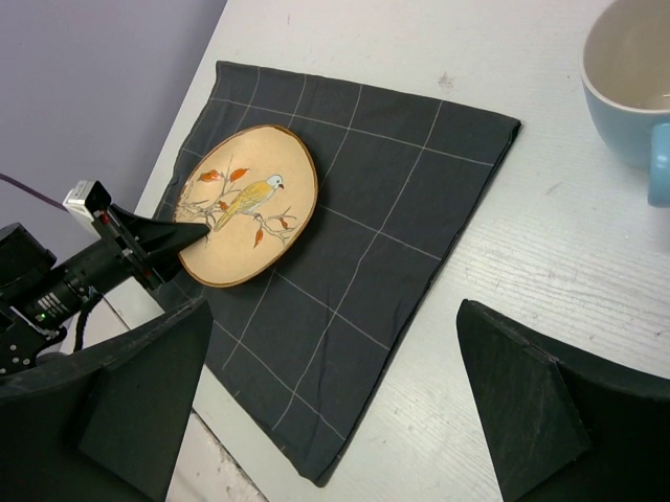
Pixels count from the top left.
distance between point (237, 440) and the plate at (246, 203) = 26.3 centimeters
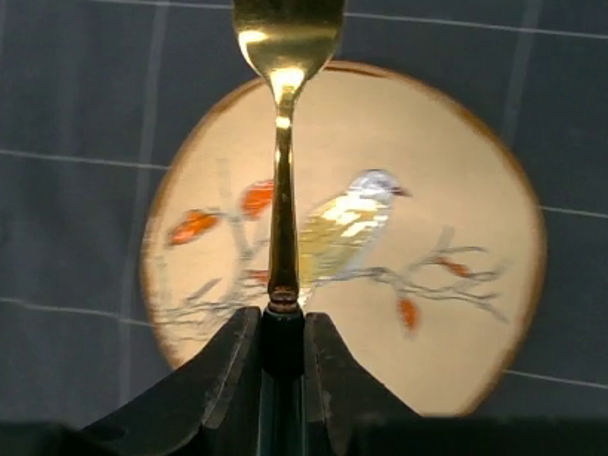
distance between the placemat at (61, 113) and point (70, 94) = 1.2 centimeters
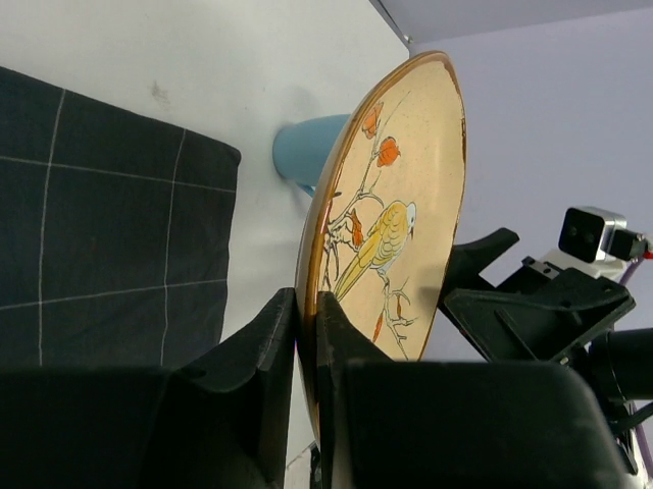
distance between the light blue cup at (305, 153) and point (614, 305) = 30.4 centimeters
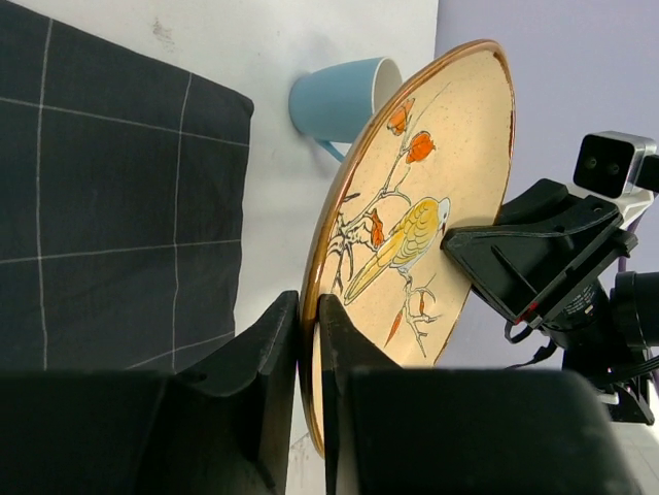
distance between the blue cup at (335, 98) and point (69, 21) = 22.1 centimeters
